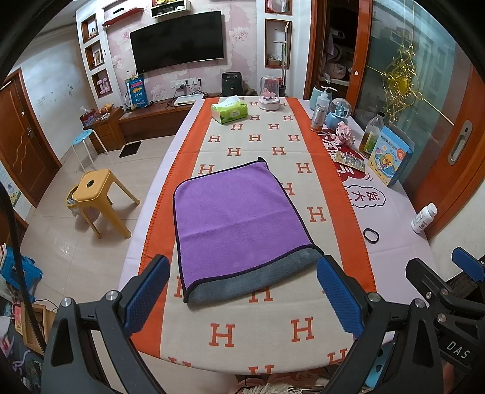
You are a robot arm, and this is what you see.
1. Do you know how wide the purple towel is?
Approximately 29 centimetres
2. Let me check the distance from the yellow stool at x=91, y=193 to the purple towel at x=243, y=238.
Approximately 113 centimetres
